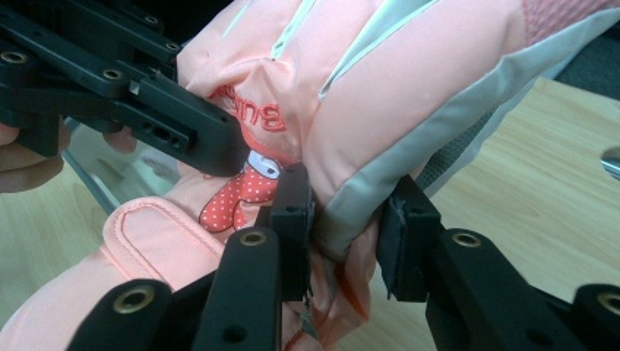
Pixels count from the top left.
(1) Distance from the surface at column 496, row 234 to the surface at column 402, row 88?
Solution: Around 26.0 centimeters.
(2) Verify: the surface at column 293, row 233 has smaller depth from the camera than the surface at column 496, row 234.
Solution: yes
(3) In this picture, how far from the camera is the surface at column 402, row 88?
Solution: I'd say 6.9 centimeters.
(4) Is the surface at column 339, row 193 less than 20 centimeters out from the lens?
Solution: yes
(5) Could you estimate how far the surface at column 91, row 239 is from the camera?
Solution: It's 33.5 centimeters away.
